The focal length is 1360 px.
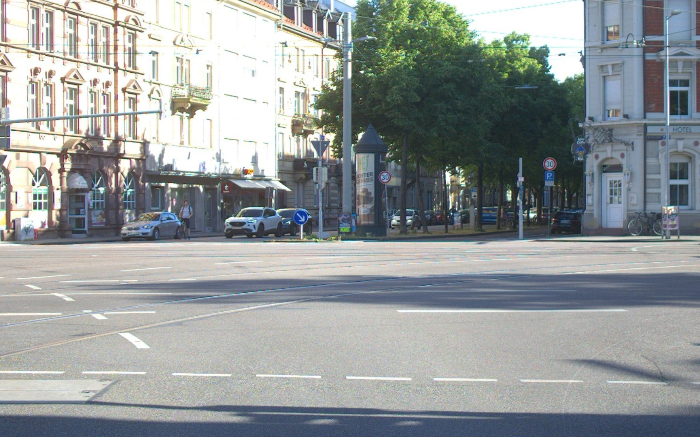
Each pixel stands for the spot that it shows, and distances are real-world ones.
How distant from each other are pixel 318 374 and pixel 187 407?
188cm

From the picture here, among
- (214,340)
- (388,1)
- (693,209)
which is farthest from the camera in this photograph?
(388,1)

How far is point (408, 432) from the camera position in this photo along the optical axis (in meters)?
8.54

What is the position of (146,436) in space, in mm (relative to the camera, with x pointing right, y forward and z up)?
(-1247, 8282, -1324)

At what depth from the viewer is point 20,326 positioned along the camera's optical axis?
48.6 ft

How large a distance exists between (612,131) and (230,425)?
52187 millimetres

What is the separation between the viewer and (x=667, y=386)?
1084 centimetres

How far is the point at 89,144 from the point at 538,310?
177 ft

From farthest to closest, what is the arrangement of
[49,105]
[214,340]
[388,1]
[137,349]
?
1. [388,1]
2. [49,105]
3. [214,340]
4. [137,349]

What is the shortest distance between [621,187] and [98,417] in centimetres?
5225

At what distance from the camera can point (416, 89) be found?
66.3 m

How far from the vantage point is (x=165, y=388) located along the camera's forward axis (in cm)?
1002

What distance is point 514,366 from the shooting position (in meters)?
11.9

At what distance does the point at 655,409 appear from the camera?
31.8 feet

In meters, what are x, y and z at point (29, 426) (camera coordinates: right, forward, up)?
(-1.98, 8.40, -1.28)

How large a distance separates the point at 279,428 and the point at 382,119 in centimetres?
6289

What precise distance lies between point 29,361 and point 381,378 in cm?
309

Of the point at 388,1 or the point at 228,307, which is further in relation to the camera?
the point at 388,1

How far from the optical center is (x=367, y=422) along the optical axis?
8917mm

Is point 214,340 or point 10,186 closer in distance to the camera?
point 214,340

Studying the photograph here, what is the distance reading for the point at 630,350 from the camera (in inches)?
518

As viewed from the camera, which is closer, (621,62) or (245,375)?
(245,375)

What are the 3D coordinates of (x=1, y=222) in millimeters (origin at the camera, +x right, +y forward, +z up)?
(-15665, 60955, -194)
